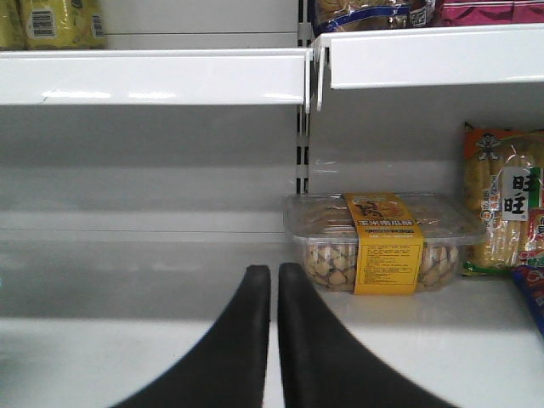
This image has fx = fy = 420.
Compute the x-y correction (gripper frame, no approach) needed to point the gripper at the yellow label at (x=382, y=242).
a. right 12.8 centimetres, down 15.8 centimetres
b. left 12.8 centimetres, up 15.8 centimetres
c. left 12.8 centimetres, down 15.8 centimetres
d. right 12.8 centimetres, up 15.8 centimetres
a. right 12.8 centimetres, down 15.8 centimetres
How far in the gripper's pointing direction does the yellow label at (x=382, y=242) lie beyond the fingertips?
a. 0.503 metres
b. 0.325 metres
b. 0.325 metres
